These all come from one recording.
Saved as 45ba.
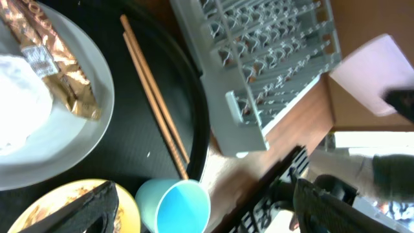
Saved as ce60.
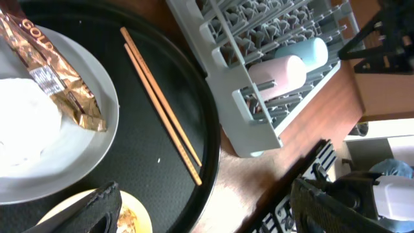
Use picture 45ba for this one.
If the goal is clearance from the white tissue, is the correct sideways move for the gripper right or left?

right

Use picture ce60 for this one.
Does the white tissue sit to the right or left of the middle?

left

